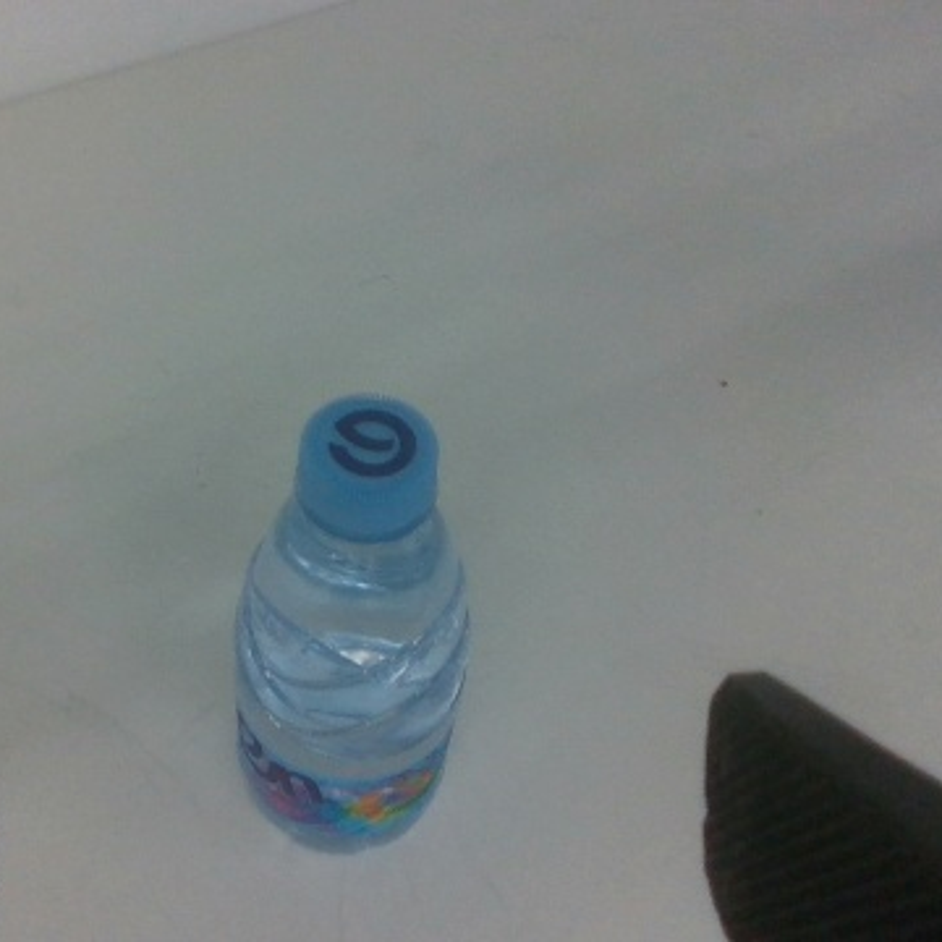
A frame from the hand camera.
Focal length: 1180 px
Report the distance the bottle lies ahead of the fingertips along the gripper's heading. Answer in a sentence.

The bottle lies ahead of the gripper tips, along the gripper axis, by 16.3 centimeters.

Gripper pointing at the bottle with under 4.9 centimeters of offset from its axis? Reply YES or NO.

NO

